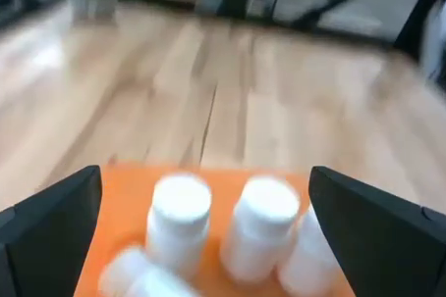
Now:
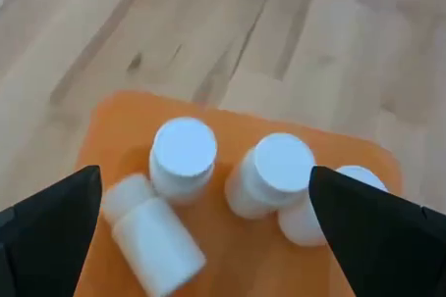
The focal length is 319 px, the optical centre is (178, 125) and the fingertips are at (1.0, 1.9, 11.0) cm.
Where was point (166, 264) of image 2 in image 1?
out of view
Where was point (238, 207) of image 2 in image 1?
[238, 268]
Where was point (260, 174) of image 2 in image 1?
[254, 210]
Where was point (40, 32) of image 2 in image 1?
[19, 146]
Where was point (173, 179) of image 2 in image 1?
[173, 230]
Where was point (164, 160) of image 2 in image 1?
[165, 209]
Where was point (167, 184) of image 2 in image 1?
[167, 241]
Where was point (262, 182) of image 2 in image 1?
[258, 218]
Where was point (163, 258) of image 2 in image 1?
out of view
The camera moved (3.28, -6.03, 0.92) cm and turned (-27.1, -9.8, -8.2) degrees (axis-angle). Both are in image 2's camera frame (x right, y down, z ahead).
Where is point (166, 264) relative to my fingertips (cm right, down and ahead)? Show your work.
Same point in image 1: out of view, so can't triangulate
Depth ≈ 18.5 cm
Right of the camera = (x - centre x) * depth / focal length = (166 - 178) * 18.5 / 319 = -0.7 cm
Down from the camera = (y - centre y) * depth / focal length = (264 - 125) * 18.5 / 319 = 8.1 cm
Offset = (right, down, depth) - fingertips = (-0.7, 8.1, 18.5) - (1.0, 1.9, 11.0) = (-1.7, 6.2, 7.5) cm
If I closed now, would that point be between the fingertips? no
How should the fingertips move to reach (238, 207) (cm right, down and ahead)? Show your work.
Same point in image 1: (238, 268)
Lens distortion: small
With the camera's turn undone = (238, 268) rotated by (27.1, 9.8, 8.2) degrees = (279, 121)
Parallax in y = 121 - 207 = -86 px
Pixels from centre = 121 - 125 = -4 px
Depth = (focal length * move down - pixels from centre * move ahead) / parallax = (319 * (-6.03) - (-4) * 0.92) / (-86) = (-1923.57 - (-3.68)) / (-86) = -1919.89 / (-86) = 22.3 cm
Right of the camera = (x - centre x) * depth / focal length = (238 - 178) * 22.3 / 319 = 4.2 cm
Down from the camera = (y - centre y) * depth / focal length = (207 - 125) * 22.3 / 319 = 5.7 cm
Offset = (right, down, depth) - fingertips = (4.2, 5.7, 22.3) - (1.0, 1.9, 11.0) = (3.2, 3.8, 11.3) cm
If I closed now, would that point be between the fingertips? no
